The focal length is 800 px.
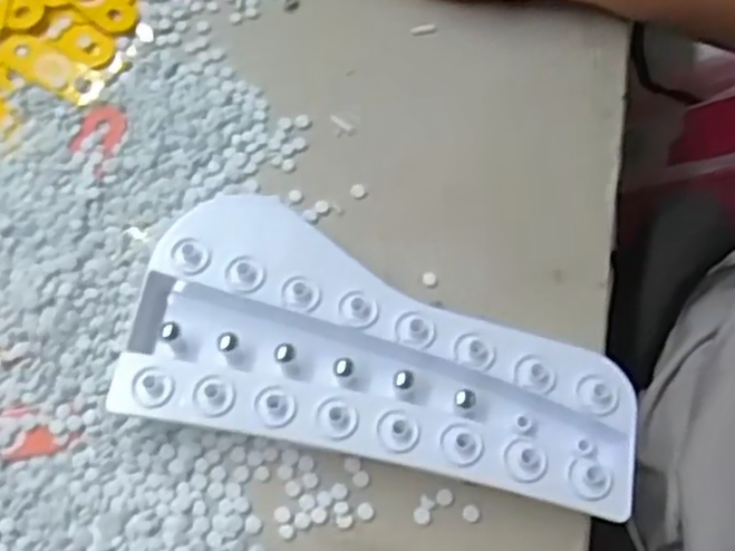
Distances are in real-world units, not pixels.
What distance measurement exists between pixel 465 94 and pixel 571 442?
19.9 cm

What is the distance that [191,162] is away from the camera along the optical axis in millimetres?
424

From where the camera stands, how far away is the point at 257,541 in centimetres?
35.7

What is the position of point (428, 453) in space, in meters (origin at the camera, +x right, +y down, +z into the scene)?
(0.026, 0.076, 0.344)

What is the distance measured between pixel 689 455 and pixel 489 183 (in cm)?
16.7

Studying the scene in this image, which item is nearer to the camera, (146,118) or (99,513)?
(99,513)

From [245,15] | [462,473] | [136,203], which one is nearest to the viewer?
[462,473]

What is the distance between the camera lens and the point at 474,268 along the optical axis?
41.9 centimetres

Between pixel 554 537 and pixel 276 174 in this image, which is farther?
pixel 276 174

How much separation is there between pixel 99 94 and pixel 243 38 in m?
0.09

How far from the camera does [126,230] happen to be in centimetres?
40.7

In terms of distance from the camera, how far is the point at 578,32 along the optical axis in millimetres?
468

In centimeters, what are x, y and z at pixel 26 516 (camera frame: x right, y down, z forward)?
(-15.5, 11.0, 35.0)

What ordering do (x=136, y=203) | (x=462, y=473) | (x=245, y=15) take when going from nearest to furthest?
(x=462, y=473), (x=136, y=203), (x=245, y=15)

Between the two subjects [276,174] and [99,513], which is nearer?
[99,513]

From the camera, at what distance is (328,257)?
37.7 centimetres

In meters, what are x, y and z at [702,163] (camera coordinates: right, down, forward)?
(0.274, -0.092, 0.687)

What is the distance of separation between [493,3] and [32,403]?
334 mm

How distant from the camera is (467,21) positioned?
475 mm

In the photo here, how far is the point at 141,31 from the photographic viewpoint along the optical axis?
45.3 centimetres

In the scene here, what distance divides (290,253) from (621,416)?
0.16 metres

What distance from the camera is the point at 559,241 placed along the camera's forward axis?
42.5cm

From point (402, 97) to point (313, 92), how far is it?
49mm
